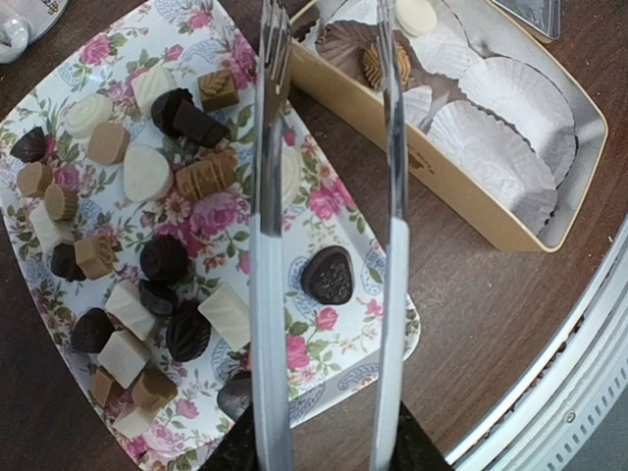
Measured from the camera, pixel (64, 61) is 6.5in away.
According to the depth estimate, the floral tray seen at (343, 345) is 7.5in from the camera.
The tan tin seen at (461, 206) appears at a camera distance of 7.2in.
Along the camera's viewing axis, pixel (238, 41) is 6.9in out.
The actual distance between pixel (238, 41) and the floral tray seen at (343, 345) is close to 7.8in.
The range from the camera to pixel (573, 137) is 7.3in.
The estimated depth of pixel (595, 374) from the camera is 7.9in.
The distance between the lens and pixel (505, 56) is 7.1in.
